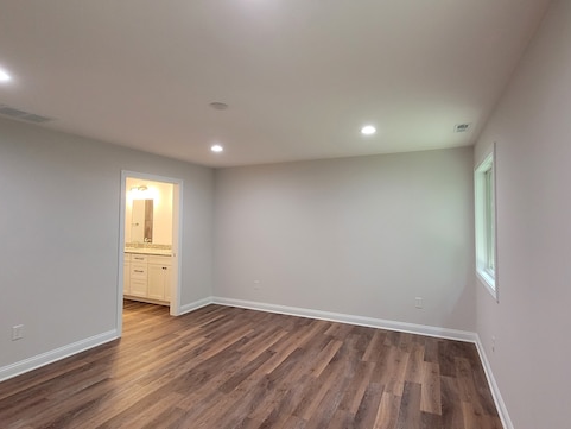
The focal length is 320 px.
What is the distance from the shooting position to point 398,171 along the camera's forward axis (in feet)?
14.1

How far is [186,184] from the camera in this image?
5112 millimetres

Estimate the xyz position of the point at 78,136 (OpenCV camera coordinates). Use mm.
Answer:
(-2306, -876, 3616)

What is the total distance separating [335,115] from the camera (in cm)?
281

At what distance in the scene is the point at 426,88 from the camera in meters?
2.24

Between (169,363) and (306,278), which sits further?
(306,278)

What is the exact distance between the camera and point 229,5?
1.39m

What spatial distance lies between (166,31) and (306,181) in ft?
11.4

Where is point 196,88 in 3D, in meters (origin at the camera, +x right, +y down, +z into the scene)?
(-0.63, -0.89, 2.27)

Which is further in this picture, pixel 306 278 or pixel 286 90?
pixel 306 278

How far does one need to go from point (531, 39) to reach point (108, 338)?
4787mm

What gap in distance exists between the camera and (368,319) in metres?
4.47

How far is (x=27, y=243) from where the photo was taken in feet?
10.5

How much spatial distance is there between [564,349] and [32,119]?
416cm

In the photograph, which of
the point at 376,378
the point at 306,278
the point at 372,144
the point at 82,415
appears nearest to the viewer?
the point at 82,415

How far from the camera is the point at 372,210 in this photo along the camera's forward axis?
176 inches

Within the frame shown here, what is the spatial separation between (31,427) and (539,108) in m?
3.73

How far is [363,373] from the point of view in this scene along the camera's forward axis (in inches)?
121

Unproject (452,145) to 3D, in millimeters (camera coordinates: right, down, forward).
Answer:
(2076, -853, 3910)

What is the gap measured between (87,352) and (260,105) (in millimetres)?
3318

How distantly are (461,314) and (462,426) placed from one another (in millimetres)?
1931

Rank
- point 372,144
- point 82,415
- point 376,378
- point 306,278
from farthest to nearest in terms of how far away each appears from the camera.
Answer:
1. point 306,278
2. point 372,144
3. point 376,378
4. point 82,415

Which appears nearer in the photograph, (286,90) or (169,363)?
(286,90)
